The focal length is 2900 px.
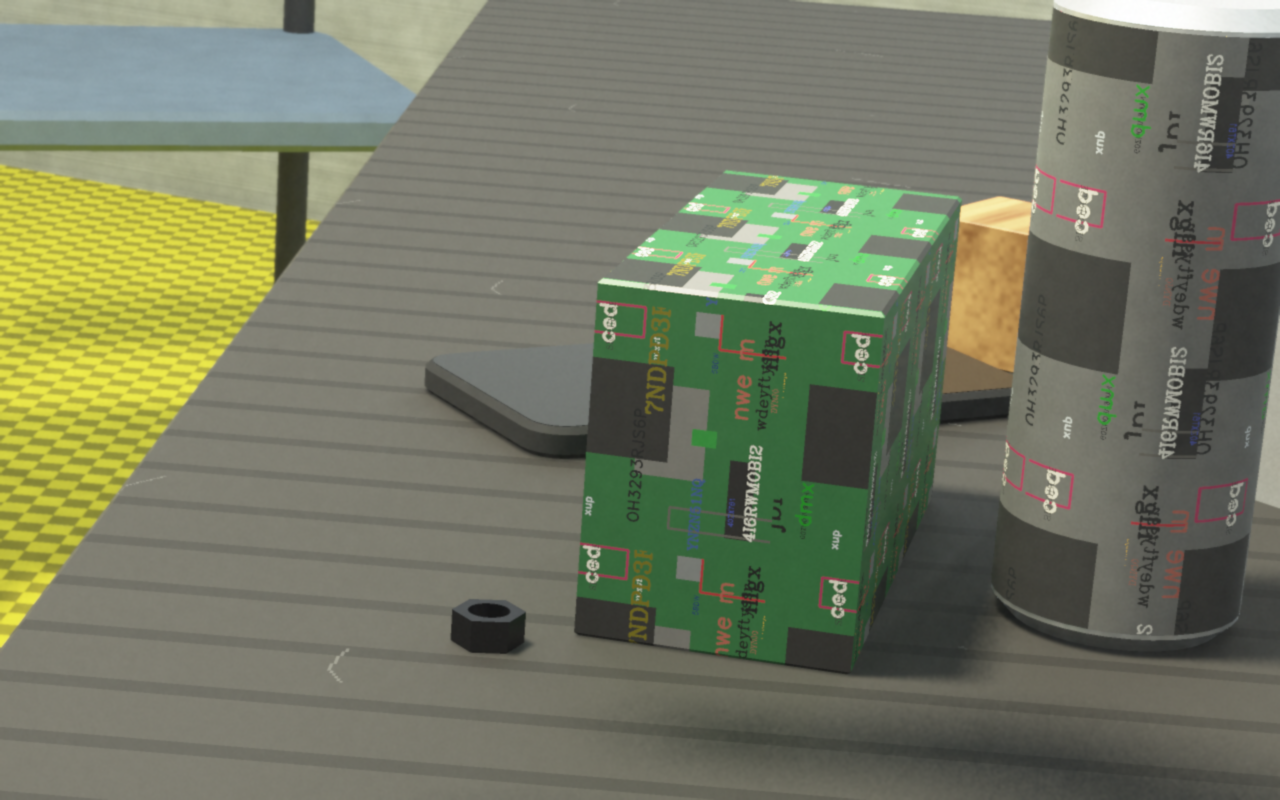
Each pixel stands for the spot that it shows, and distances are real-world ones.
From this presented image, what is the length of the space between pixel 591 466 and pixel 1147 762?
4.84 inches

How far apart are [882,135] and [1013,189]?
10.5 centimetres

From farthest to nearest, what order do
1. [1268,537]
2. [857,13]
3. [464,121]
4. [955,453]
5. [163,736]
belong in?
[857,13] → [464,121] → [955,453] → [1268,537] → [163,736]

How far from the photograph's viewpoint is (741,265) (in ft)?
1.928

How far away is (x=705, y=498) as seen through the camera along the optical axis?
0.573 m

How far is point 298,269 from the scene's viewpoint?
878mm

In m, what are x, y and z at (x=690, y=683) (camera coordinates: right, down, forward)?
(0.010, 0.055, 0.566)

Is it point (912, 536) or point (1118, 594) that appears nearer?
point (1118, 594)

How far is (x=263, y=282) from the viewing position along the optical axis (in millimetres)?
3602

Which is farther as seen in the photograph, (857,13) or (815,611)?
(857,13)

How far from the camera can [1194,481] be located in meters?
0.589

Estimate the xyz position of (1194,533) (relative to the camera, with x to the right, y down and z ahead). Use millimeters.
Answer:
(113, 27, 593)

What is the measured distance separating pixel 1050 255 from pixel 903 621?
8.3cm

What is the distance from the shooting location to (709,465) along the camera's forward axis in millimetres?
571

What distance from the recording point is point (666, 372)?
22.39 inches

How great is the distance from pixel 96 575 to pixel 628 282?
0.428 ft

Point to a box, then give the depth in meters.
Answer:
(765, 419), 0.567 meters

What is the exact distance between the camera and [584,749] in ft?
1.739
